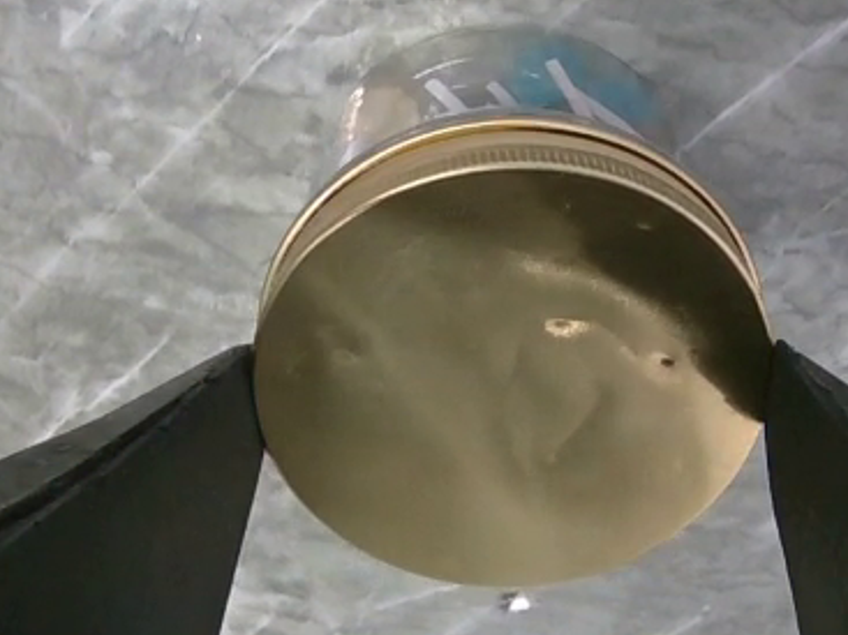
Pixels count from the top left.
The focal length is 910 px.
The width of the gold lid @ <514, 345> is 0.078 meters.
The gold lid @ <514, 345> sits 0.136 meters from the camera.
